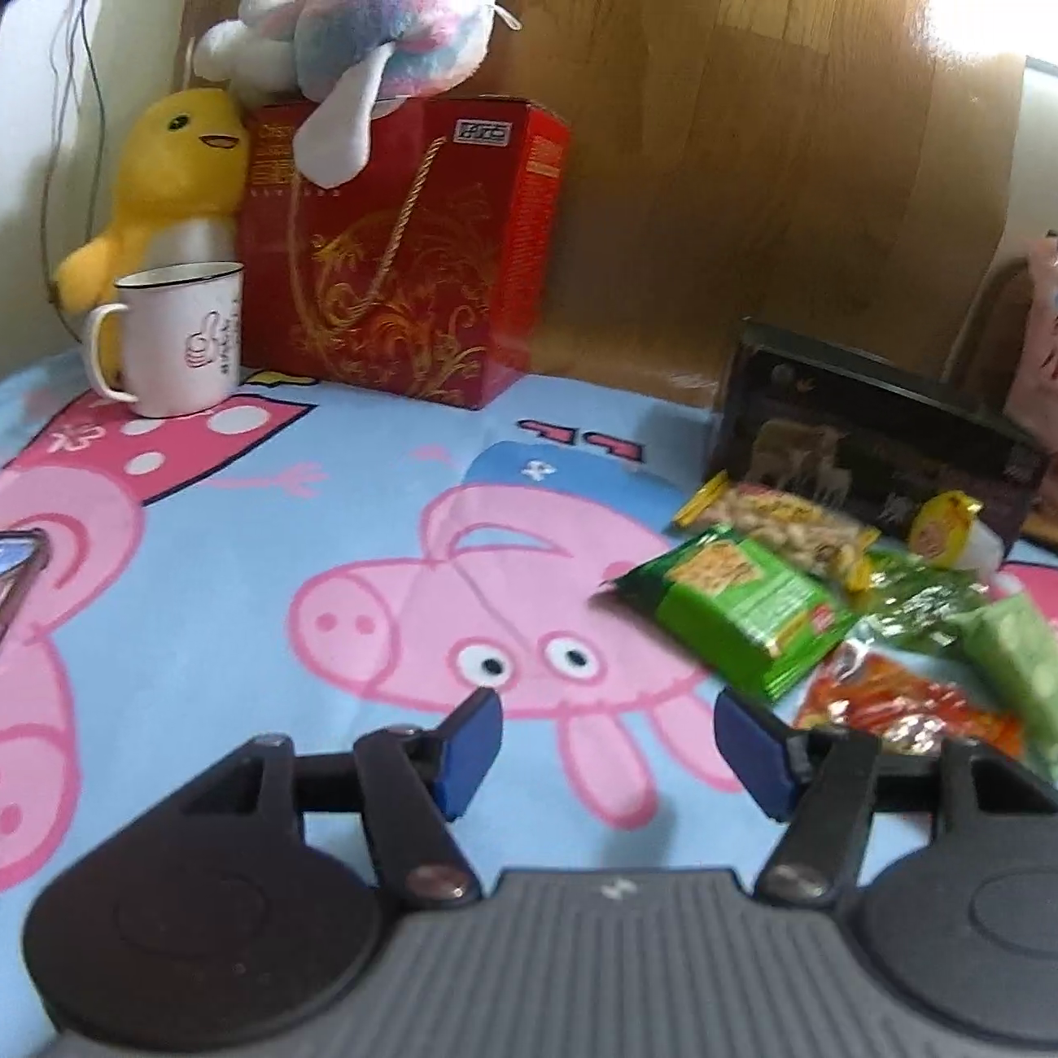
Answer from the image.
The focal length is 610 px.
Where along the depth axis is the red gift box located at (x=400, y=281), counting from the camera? 13.0 inches
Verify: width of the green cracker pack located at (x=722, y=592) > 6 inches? No
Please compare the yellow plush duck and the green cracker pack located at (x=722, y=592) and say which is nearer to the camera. The green cracker pack
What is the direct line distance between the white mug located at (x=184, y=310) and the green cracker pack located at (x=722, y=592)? 12.9 inches
